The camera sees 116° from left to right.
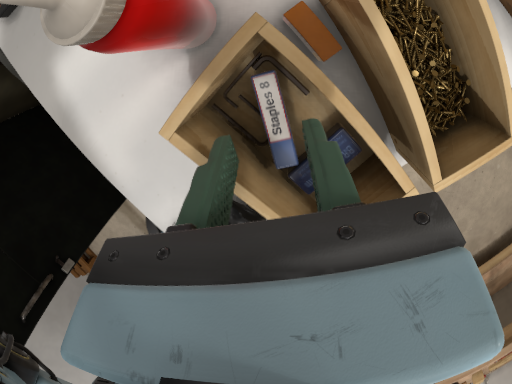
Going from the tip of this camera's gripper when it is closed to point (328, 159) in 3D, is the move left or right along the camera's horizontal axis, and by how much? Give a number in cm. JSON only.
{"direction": "right", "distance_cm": 2.3}

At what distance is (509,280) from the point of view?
4.211 ft

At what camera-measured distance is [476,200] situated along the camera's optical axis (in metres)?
1.210

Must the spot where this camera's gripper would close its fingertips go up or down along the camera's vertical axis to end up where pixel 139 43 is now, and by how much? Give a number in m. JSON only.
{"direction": "up", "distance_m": 0.043}

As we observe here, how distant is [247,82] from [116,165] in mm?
186

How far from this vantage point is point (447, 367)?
0.028 m

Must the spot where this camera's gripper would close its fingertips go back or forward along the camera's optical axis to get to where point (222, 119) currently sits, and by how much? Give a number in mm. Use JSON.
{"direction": "forward", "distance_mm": 82}

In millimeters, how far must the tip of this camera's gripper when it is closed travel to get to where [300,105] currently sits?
90

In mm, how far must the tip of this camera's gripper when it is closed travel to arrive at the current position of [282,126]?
54

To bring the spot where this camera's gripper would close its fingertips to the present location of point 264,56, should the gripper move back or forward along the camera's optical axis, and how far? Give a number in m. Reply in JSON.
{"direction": "forward", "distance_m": 0.045}

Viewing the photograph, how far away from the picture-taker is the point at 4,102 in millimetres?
641

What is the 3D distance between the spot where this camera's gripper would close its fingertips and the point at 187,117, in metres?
0.061

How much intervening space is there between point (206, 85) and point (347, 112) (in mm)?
87

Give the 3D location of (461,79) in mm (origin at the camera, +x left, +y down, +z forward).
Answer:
(-195, -107, 167)

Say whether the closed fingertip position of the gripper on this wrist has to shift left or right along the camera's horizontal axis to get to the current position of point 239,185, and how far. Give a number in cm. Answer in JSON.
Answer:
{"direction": "left", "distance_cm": 1.9}

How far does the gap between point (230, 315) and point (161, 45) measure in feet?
0.494

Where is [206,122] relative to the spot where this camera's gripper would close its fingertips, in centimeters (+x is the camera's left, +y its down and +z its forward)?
(4.9, -2.7, 5.3)

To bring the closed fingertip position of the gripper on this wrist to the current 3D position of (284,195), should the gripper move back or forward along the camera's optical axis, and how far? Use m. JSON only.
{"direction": "forward", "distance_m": 0.069}

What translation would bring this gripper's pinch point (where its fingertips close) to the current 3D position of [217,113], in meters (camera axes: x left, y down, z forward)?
(0.044, -0.043, 0.079)

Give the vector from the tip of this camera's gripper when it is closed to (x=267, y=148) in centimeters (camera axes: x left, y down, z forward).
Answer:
(-0.3, -1.2, 9.4)
